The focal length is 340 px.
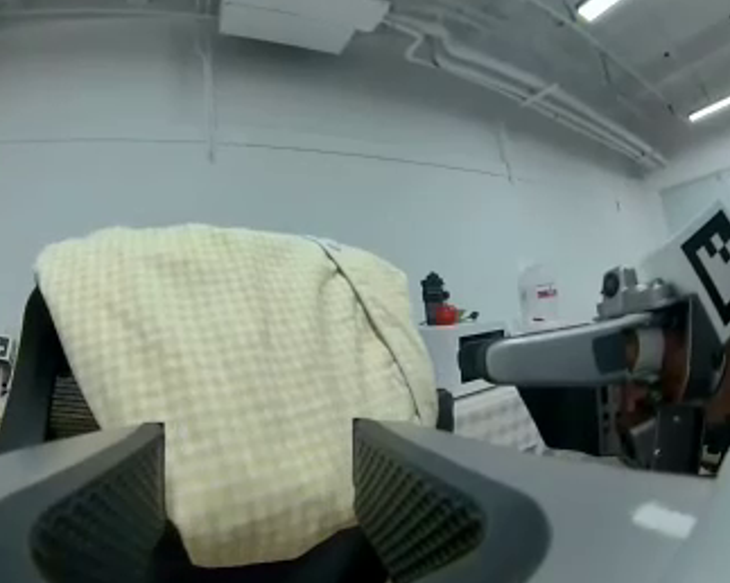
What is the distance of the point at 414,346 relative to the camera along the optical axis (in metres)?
0.232

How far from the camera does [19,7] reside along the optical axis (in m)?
0.998

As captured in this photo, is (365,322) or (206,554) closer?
(206,554)

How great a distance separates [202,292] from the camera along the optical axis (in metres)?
0.150

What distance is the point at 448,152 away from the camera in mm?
2751

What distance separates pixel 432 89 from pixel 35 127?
120.15 inches

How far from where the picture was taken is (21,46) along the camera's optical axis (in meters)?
1.113

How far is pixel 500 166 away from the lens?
10.120ft

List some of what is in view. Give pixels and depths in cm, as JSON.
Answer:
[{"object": "garment", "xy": [218, 355], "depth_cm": 13.3}]

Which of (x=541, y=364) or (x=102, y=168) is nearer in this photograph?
(x=541, y=364)

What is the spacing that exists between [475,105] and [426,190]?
1232 mm

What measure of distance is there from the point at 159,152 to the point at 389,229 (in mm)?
1590

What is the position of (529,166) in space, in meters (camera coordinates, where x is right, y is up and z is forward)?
(1.710, 1.208, 3.334)

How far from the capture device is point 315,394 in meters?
0.153

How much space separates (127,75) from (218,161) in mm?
852

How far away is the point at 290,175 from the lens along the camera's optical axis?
80.20 inches

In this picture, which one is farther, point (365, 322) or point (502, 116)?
point (502, 116)

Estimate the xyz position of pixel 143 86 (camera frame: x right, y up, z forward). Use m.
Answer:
(-1.306, 1.277, 1.571)
